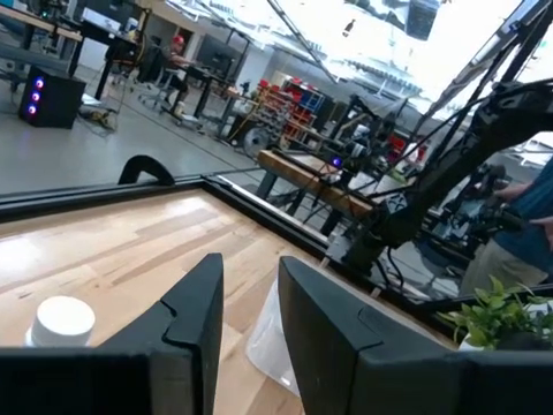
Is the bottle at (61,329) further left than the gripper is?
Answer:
Yes.
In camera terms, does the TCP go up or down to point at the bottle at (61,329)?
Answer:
down
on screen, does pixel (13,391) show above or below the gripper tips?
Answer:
Below.
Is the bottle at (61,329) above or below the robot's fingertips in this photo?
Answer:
Below.
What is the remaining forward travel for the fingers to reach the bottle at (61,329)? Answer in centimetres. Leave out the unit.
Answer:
9.7
